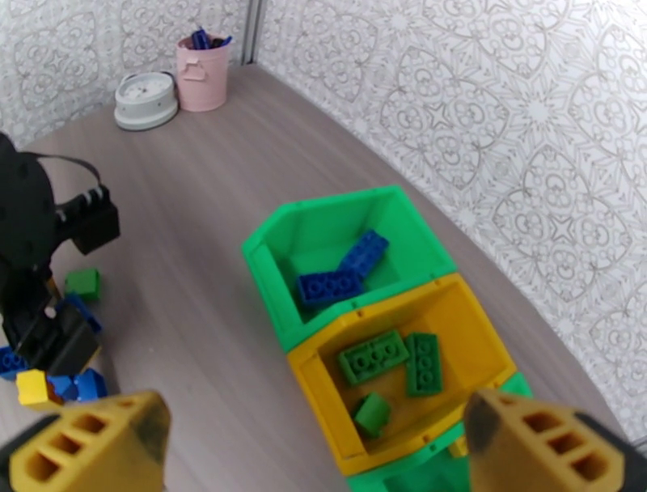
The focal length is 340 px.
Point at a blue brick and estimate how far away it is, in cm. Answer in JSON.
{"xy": [369, 250], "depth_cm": 38.2}
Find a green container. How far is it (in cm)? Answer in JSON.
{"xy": [306, 236], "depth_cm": 36.2}
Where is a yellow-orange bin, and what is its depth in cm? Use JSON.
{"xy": [443, 308], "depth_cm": 33.2}
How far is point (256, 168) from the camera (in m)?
0.46
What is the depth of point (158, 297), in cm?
31.6
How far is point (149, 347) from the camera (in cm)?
28.4
